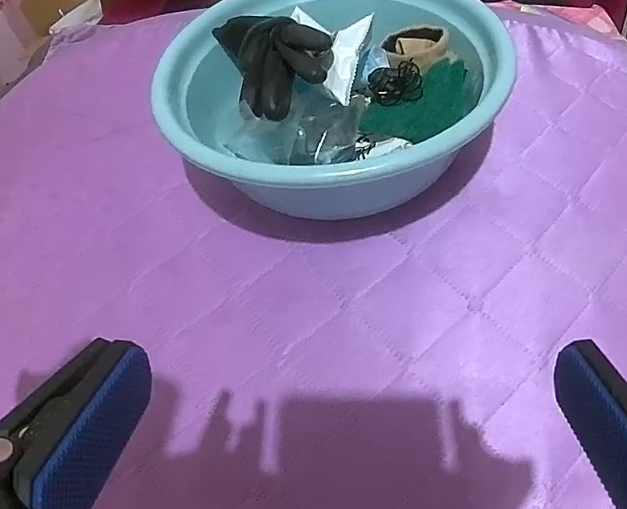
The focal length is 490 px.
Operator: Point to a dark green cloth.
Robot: (434, 104)
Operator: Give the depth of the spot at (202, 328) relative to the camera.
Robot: 330 millimeters
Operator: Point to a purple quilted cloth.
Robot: (366, 288)
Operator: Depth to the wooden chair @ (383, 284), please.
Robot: wooden chair not found
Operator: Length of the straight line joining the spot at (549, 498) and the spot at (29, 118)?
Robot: 590 millimeters
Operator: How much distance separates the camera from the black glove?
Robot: 344 millimeters
